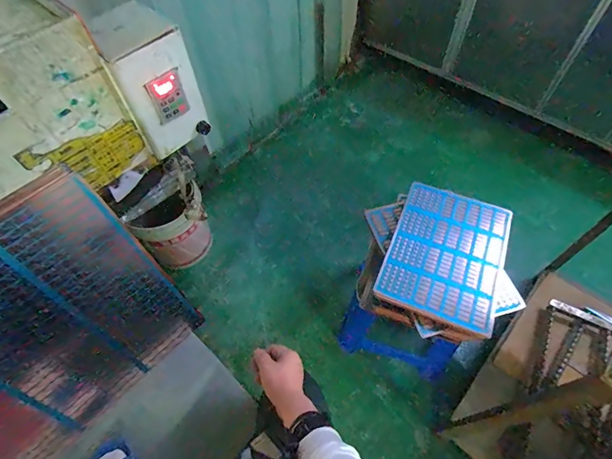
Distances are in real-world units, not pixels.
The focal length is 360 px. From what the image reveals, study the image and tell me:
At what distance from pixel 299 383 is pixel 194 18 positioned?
46.53 inches

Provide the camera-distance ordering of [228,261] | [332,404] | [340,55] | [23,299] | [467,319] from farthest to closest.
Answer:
[340,55]
[228,261]
[332,404]
[467,319]
[23,299]

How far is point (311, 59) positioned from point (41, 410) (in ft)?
5.286

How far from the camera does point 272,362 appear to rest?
0.595m

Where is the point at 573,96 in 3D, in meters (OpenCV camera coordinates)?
(1.106, -0.551, 1.503)

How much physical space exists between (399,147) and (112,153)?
4.975 ft

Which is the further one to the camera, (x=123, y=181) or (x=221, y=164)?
(x=221, y=164)

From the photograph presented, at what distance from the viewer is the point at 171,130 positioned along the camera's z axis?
0.672 metres

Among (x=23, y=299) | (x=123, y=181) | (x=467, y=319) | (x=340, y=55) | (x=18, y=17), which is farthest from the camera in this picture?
(x=340, y=55)

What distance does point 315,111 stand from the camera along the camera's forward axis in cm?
185.7

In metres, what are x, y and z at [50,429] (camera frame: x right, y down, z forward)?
(-0.488, 0.381, 0.686)

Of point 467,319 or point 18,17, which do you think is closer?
point 18,17

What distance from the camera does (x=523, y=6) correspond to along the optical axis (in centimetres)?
142.6

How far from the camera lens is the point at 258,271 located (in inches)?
58.49

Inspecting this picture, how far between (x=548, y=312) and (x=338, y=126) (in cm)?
122.5

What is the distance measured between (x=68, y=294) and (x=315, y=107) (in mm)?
1501

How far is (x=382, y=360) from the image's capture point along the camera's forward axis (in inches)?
48.90

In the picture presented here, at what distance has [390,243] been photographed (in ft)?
2.750

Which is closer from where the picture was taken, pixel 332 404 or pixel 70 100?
pixel 70 100

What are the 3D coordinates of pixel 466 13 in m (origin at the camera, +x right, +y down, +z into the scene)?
(0.699, -0.944, 1.578)

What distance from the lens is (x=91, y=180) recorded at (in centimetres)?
63.6

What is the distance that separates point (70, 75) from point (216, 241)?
1082mm

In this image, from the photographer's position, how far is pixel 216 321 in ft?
4.522
